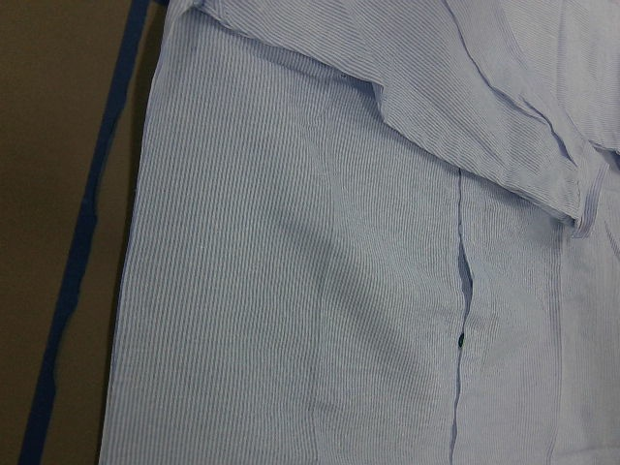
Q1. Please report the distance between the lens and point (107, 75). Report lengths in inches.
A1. Approximately 10.2 inches.

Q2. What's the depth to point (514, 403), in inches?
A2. Approximately 15.6 inches.

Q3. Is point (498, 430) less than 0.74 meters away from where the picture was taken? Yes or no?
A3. Yes.

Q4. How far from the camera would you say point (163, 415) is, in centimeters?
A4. Approximately 25.7 centimeters.

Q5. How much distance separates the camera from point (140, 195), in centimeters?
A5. Approximately 26.0 centimeters.

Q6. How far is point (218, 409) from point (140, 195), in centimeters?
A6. Approximately 13.5 centimeters.

